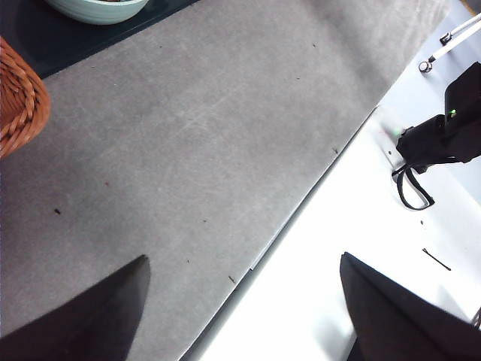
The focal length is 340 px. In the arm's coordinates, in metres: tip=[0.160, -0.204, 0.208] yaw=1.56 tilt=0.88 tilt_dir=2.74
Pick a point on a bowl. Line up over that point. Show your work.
Bowl: pixel (91, 11)
Going straight down, the gripper lands at: (150, 305)
Gap right in the image ≈ -0.086 m
Gap up in the image ≈ 0.229 m
Image right, in the arm's axes = (cos(yaw), sin(yaw)) = (cos(1.56), sin(1.56)) = (0.011, 1.000)
Image up, in the arm's axes = (-sin(yaw), cos(yaw)) = (-1.000, 0.011)
Move = gap right × image right + gap up × image up = -0.086 × (0.011, 1.000) + 0.229 × (-1.000, 0.011) = (-0.230, -0.083) m
New position = tip + move = (0.160, -0.204) + (-0.230, -0.083) = (-0.070, -0.287) m
Distance to move = √((-0.230)² + (-0.083)²) = 0.245 m
Lined up before the move (within 0.02 m)? 0.245 ≥ 0.02, so no
